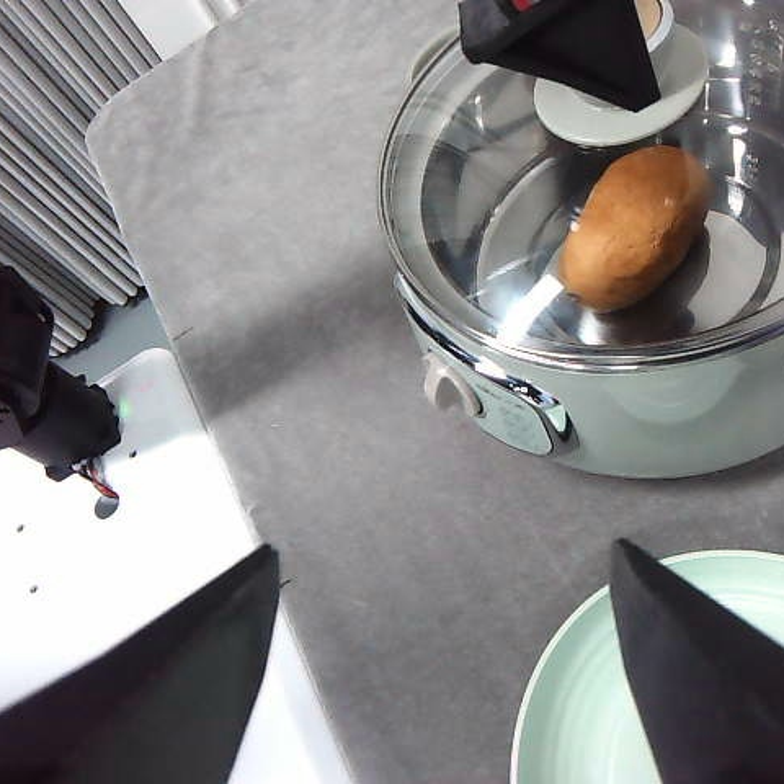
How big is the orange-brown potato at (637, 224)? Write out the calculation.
Actual size ≈ 8.9 cm
Opposite edges: (586, 304), (685, 151)
Size in the image = √((685 − 586)² + (304 − 151)²) = 182 px
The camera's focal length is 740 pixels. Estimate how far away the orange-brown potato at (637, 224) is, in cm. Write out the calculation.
Depth = focal length × actual size ÷ size in the image = 740 × 8.9 ÷ 182 = 36.2 cm
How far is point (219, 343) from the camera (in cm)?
53.7
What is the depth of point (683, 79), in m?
0.295
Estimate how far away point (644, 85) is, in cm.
28.9
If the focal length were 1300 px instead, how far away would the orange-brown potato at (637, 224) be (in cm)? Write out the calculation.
Depth = focal length × actual size ÷ size in the image = 1300 × 8.9 ÷ 182 = 63.6 cm
